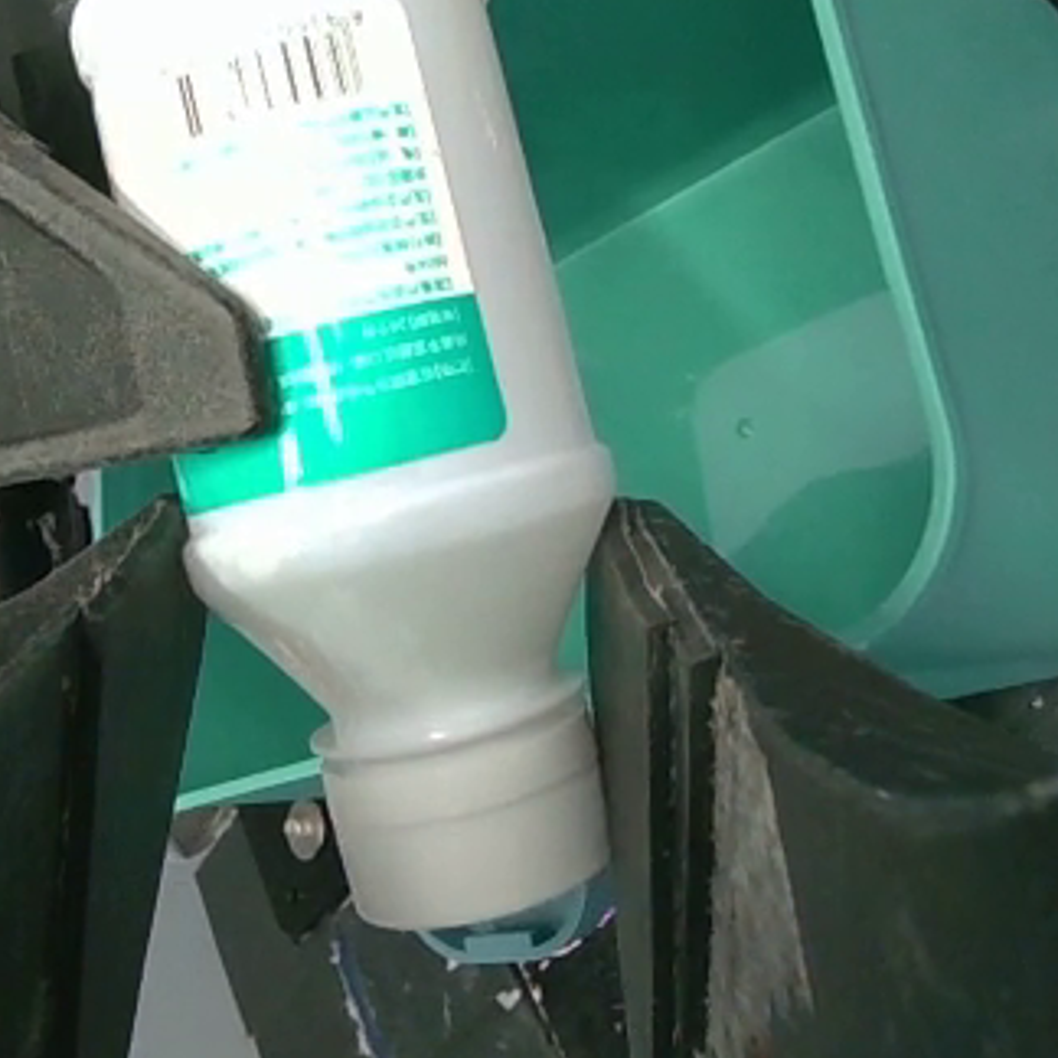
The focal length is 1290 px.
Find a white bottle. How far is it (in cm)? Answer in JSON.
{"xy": [288, 53], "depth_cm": 12.0}
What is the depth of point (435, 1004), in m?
0.374
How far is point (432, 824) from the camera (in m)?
0.122
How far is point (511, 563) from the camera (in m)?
0.121
